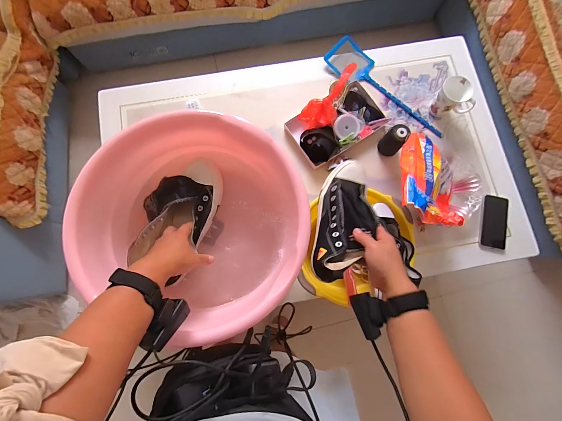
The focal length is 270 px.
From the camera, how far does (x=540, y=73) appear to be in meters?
1.04

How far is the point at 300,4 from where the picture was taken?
131.0 cm

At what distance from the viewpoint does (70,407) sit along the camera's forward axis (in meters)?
0.23

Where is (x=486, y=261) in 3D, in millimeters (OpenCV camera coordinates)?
(632, 159, 845)

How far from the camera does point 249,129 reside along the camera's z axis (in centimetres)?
47.9

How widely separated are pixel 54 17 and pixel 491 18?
1.80 meters

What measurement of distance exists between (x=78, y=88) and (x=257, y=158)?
1.45 metres

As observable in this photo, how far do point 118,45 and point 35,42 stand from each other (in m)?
0.31

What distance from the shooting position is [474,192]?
2.723 ft

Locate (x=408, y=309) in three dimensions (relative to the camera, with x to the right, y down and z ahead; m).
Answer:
(0.189, 0.147, 0.408)

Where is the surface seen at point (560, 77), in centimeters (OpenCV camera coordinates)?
(103.6, -49.6, 101.8)

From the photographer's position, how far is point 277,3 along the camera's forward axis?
4.006 feet

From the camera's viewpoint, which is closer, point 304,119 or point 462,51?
point 304,119

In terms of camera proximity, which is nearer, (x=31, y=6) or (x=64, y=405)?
(x=64, y=405)

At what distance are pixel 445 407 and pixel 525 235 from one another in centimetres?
74.3

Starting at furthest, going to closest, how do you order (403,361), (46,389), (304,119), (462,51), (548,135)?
1. (548,135)
2. (462,51)
3. (304,119)
4. (403,361)
5. (46,389)

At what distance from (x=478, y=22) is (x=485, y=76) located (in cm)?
24.5

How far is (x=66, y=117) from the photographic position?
4.623 feet

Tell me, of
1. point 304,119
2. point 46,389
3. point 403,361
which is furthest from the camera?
point 304,119

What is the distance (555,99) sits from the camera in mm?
1012

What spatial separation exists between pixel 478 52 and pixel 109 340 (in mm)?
1684

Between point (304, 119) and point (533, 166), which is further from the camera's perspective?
point (533, 166)

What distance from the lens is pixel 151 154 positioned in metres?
0.52
